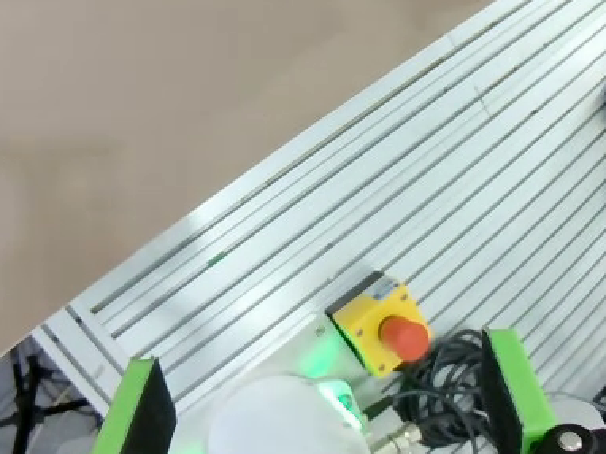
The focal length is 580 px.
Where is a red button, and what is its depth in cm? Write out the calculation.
Position in the image: (406, 337)
Edges: (387, 318), (424, 355)
Apparent size = sqrt((424 - 387)**2 + (355 - 318)**2) = 52 px
Actual size ~ 5.0 cm
Distance from the camera = focal length * actual size / apparent size = 580 * 5.0 / 52 = 55.8 cm
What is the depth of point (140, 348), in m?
0.524
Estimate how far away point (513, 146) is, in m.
0.667
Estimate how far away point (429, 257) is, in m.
0.636
